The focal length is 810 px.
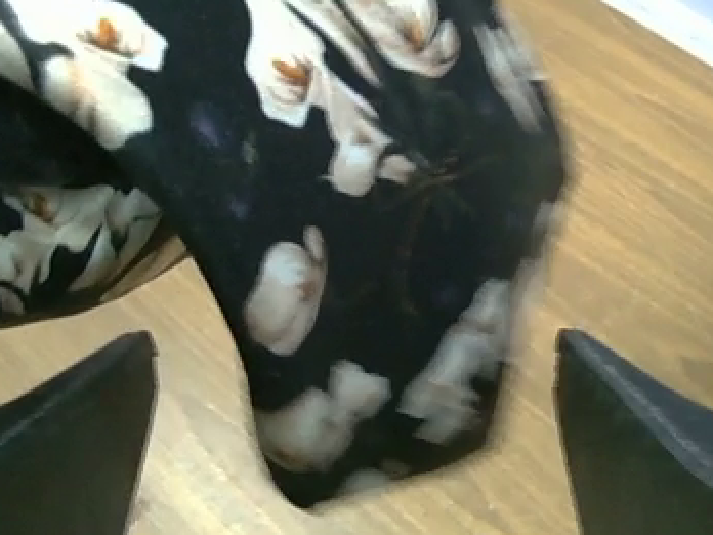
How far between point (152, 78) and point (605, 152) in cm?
52.8

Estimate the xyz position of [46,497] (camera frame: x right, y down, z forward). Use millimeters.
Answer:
(-40, 29, 104)

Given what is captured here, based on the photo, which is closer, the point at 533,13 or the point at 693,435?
the point at 693,435

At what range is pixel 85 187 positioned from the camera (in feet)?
0.31

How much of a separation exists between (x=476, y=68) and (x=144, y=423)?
0.09 meters

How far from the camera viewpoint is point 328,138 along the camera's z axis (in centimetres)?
8.1

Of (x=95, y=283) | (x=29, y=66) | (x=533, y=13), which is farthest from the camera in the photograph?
(x=533, y=13)

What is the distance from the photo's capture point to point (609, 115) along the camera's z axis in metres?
0.57

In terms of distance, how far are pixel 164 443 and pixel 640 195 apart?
34.2 cm

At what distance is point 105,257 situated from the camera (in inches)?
3.93

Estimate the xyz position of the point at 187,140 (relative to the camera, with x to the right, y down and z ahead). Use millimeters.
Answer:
(-14, -11, 69)

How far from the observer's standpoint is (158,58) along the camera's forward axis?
0.07 metres

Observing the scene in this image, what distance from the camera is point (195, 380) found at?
1.494 ft

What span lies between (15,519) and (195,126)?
56mm

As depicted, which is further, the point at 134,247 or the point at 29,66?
the point at 134,247

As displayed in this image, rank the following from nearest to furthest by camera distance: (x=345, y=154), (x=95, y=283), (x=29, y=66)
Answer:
(x=29, y=66)
(x=345, y=154)
(x=95, y=283)

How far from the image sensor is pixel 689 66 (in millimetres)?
604

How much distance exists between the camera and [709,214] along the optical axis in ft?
1.74

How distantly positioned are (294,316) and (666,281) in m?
0.47

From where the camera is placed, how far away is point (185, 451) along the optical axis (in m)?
0.43

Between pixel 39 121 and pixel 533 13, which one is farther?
pixel 533 13

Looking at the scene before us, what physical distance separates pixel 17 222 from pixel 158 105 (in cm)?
3.9

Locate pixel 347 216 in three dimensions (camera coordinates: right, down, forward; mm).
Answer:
(-1, -5, 84)
